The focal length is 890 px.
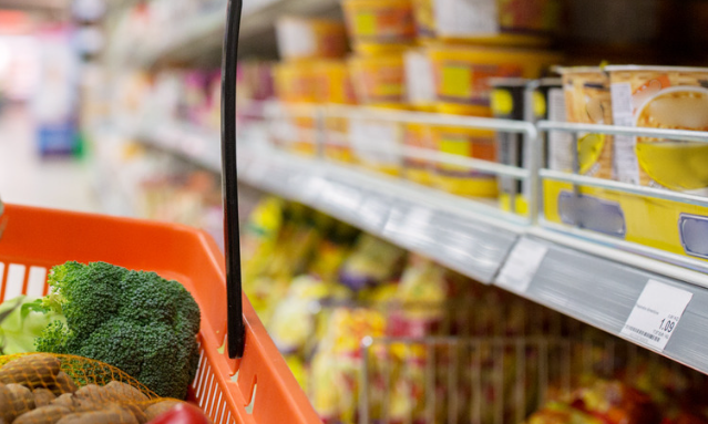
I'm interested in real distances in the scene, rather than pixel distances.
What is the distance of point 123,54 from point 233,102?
6128 millimetres

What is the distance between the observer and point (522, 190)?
1.29 meters

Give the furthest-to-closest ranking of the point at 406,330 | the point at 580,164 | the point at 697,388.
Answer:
the point at 406,330 → the point at 697,388 → the point at 580,164

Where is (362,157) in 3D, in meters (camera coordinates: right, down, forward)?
(0.02, -0.11, 1.78)

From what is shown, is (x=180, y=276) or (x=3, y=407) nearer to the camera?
(x=3, y=407)

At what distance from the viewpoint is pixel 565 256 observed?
98 centimetres

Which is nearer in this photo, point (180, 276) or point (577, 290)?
point (577, 290)

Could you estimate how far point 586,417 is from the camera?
1.28 m

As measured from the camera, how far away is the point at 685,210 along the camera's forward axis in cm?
88

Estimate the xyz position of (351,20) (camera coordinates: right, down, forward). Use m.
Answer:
(0.00, -0.40, 1.81)

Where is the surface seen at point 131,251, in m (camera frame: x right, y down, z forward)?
(-0.28, 0.05, 1.13)

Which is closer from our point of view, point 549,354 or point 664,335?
point 664,335

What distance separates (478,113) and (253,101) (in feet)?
4.74

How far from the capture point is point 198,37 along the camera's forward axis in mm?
3363

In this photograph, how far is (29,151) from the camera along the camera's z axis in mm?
13301

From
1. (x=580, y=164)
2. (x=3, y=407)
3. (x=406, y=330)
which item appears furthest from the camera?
(x=406, y=330)

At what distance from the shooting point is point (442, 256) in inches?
47.0

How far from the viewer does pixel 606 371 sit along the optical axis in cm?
151

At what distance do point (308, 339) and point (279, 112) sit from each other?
0.59 meters

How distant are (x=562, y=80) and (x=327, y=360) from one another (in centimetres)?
78

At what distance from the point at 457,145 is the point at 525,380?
18.5 inches

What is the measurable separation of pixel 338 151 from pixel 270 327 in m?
0.53

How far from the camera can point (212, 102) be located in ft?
10.3
